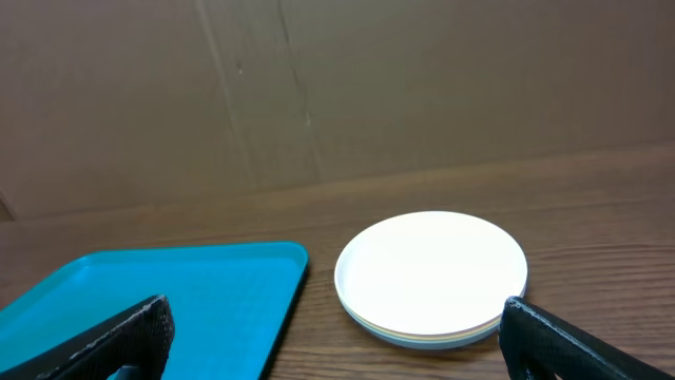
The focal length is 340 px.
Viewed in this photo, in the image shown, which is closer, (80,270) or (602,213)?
(602,213)

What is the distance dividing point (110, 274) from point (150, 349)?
20.19 inches

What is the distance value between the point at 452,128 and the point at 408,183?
118mm

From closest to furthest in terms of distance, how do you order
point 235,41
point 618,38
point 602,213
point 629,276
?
point 629,276, point 602,213, point 618,38, point 235,41

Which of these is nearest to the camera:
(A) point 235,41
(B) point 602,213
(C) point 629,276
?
(C) point 629,276

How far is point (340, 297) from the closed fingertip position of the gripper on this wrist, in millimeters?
246

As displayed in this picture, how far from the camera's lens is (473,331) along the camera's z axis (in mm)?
270

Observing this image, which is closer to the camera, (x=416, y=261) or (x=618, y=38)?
(x=416, y=261)

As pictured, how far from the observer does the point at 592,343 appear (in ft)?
0.215

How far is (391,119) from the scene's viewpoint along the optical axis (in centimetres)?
58.4

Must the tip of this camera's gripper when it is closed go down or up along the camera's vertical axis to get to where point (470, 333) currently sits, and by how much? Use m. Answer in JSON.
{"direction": "down", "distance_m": 0.080}

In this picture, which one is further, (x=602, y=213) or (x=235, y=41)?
(x=235, y=41)

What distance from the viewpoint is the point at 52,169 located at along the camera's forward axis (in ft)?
2.550

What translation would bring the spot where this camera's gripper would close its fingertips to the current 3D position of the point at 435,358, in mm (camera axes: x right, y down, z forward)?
(82, 103, 182)

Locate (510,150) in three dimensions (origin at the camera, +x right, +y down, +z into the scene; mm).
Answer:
(294, -64, 567)

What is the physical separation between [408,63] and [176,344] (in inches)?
19.45

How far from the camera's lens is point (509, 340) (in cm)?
8.9

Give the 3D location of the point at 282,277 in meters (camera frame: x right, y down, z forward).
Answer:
(-0.063, 0.106, 0.411)

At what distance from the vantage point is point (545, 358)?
0.075m

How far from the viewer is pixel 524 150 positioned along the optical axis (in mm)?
562

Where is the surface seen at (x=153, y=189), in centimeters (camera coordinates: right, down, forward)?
(-39.5, 0.2, 74.4)

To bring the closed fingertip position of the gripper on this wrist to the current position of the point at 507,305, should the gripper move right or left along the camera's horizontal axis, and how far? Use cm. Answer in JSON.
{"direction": "right", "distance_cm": 4.7}

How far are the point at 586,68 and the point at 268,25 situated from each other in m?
0.491

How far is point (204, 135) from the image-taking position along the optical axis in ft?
2.184

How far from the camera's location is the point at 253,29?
56.6cm

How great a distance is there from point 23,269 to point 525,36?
904mm

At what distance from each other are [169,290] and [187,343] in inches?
4.44
